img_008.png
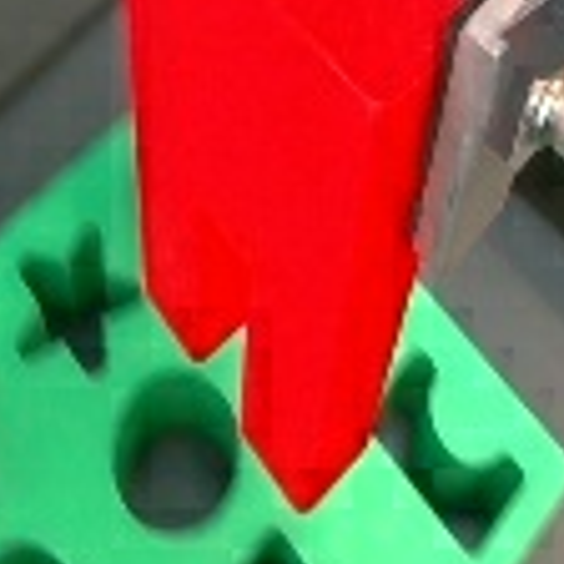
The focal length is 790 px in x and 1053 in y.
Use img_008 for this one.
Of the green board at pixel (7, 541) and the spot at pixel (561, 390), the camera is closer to the green board at pixel (7, 541).
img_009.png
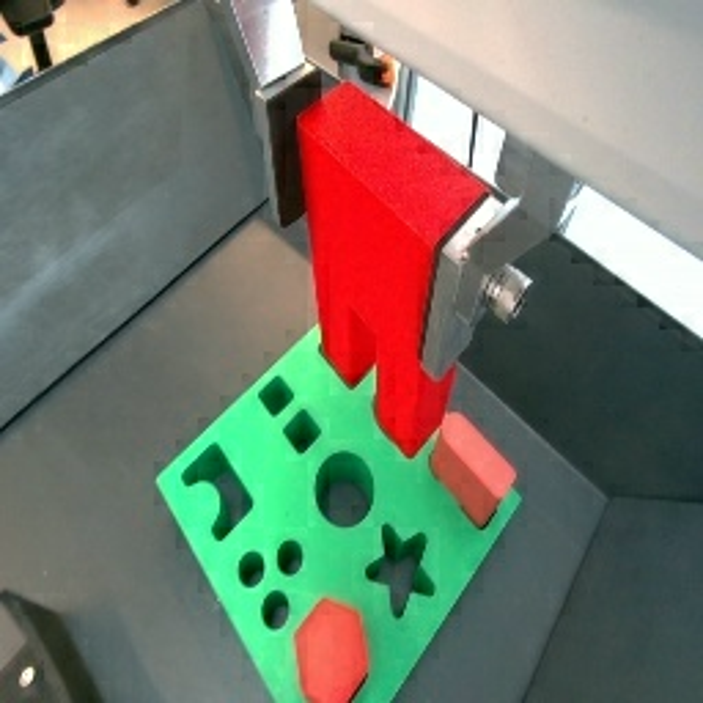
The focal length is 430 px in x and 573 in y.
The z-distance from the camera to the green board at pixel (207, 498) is 37.2 centimeters.
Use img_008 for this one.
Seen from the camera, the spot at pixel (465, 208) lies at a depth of 12.5 centimeters.
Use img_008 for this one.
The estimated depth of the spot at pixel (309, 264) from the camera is 14.0 centimeters.
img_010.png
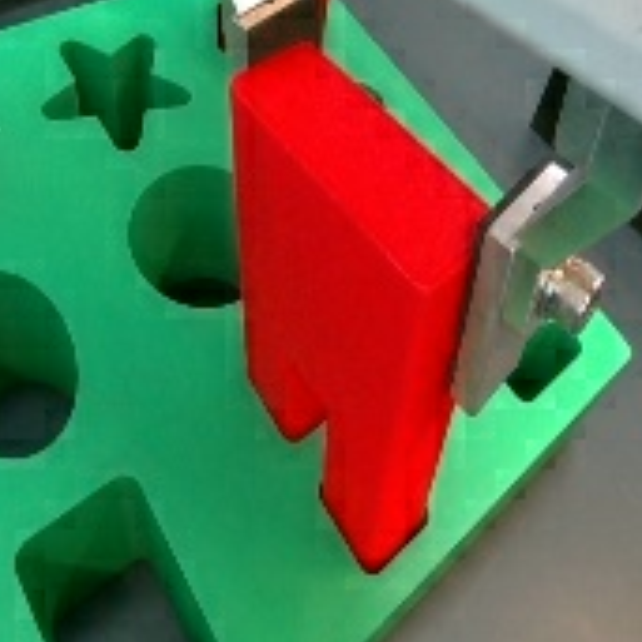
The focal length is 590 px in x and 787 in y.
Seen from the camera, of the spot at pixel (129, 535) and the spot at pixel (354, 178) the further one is the spot at pixel (129, 535).
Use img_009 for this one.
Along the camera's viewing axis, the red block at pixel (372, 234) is 13.4 centimeters out.
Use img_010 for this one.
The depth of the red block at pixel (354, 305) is 12.7 centimeters.
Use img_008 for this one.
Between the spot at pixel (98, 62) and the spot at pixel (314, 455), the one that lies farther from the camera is the spot at pixel (98, 62).
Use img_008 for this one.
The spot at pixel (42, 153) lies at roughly 42.8 centimeters from the camera.
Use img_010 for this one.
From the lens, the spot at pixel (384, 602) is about 17.1 centimeters away.
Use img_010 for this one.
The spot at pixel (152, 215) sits 23.0 centimeters from the camera.
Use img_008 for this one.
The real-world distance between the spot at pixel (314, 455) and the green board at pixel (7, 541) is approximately 18.1 centimeters.
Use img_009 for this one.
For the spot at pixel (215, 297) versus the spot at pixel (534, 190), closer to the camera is the spot at pixel (534, 190).
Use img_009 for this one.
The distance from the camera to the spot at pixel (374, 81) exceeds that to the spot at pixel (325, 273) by 32.2 centimeters.
